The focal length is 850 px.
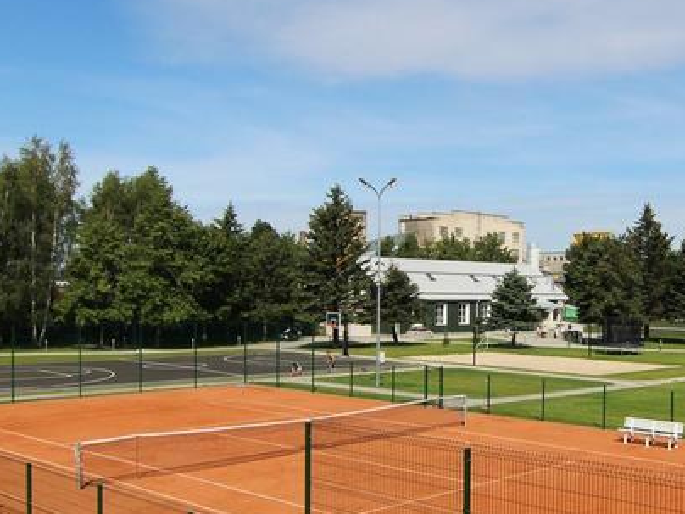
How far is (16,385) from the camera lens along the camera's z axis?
49.5 meters

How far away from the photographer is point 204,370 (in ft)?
187

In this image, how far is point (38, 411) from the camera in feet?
132

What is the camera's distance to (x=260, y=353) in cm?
6930

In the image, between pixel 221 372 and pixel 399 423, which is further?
pixel 221 372

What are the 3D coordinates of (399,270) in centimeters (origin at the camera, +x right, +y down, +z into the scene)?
(535, 133, 7633)

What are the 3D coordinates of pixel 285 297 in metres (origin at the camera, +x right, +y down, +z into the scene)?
(-4.42, 3.73, 77.17)

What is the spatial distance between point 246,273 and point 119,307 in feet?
34.3

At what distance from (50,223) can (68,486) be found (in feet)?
192

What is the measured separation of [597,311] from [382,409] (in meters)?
45.6

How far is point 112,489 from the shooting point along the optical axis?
22756 millimetres

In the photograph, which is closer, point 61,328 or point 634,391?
point 634,391

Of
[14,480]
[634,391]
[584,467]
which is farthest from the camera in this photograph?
[634,391]

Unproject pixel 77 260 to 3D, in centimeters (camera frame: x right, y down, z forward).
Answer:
(-2016, 56, 7398)

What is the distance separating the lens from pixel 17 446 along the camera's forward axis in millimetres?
30943

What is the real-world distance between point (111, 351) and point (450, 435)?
4882 centimetres

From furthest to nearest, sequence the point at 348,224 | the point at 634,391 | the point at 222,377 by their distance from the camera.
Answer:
the point at 348,224, the point at 222,377, the point at 634,391

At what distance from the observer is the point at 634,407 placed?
122 feet

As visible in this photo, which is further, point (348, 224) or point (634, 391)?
point (348, 224)

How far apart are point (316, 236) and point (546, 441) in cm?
4681

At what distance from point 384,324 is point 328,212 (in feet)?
39.2

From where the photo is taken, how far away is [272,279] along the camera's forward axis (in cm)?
7733

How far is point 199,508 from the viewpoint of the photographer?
21058 mm
